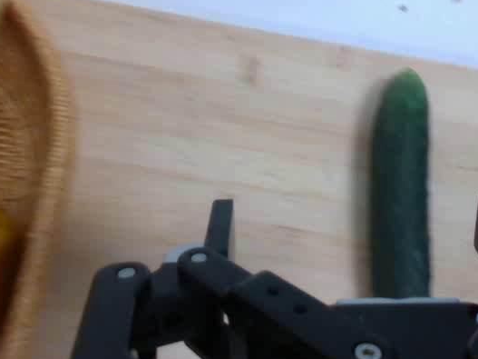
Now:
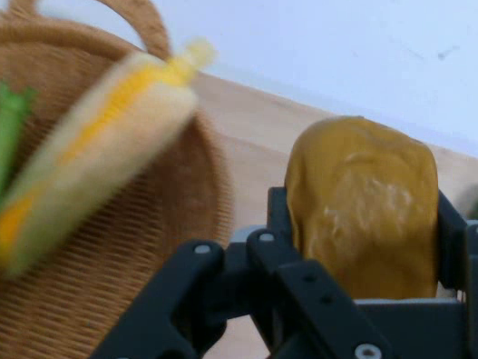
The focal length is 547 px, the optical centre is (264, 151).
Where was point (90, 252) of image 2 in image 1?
out of view
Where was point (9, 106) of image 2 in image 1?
out of view
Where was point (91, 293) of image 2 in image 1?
out of view
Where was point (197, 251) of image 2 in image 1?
on the gripper
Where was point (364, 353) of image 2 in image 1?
on the gripper
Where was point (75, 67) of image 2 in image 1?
out of view
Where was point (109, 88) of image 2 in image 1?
out of view
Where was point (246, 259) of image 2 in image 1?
on the gripper
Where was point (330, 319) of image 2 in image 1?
on the gripper
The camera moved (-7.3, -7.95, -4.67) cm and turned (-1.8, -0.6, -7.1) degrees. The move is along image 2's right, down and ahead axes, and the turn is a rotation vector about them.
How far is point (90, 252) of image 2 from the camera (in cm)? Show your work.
In image 1: out of view, so can't triangulate
Depth by eye ≈ 38.7 cm
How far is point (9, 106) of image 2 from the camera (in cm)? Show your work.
In image 1: out of view, so can't triangulate
Depth by eye ≈ 38.0 cm
